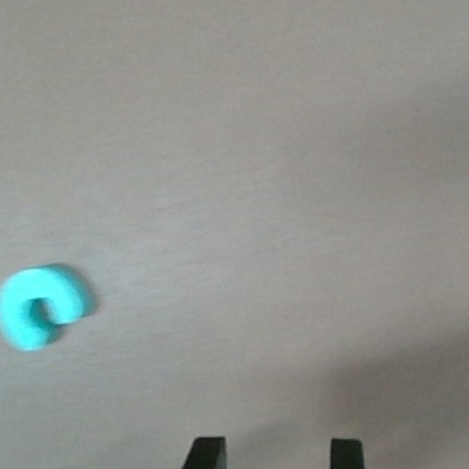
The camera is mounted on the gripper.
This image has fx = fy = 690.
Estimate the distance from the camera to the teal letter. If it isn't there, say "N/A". 8.1 inches
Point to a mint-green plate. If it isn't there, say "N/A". N/A
